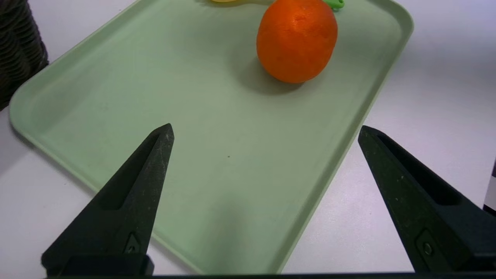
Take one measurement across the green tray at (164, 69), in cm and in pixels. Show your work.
Real size: about 27.3 cm
Opposite edges: (100, 29), (340, 161)
Size in pixels = sqrt((340 - 100)^2 + (161 - 29)^2) = 274 px
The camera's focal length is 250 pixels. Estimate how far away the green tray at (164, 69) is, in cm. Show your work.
Distance = focal length * real size / size in pixels = 250 * 27.3 / 274 = 24.9 cm
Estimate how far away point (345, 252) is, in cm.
20.9
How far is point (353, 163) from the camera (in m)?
0.241
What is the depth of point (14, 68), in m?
0.199
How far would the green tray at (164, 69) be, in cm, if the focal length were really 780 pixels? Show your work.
Distance = focal length * real size / size in pixels = 780 * 27.3 / 274 = 77.7 cm
